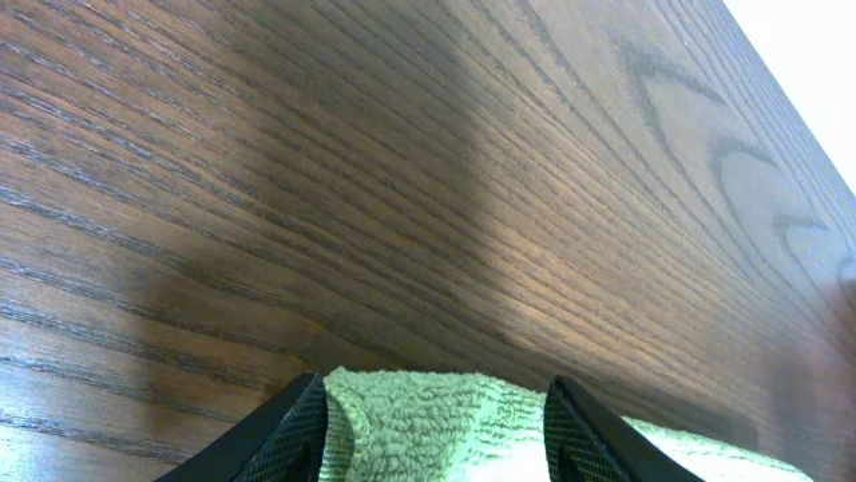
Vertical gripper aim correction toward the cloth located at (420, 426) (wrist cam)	Down
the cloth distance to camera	4 in
